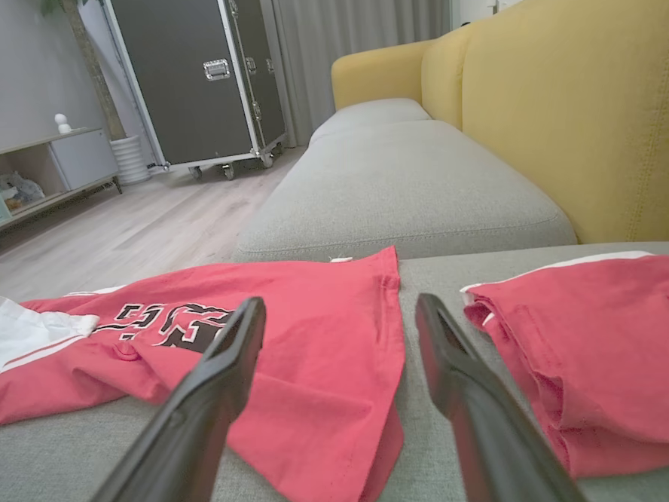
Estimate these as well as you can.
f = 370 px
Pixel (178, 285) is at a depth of 15 inches.
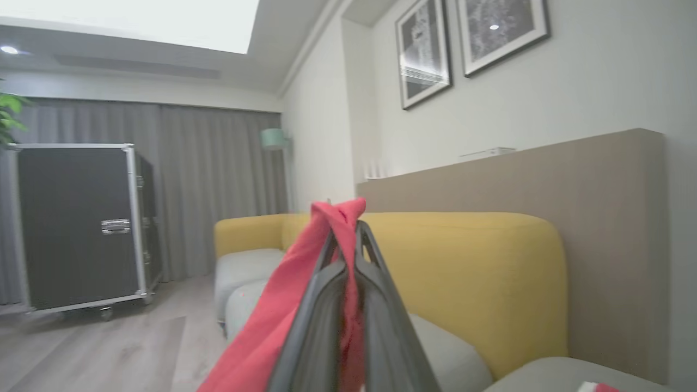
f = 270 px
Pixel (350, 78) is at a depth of 79 inches.
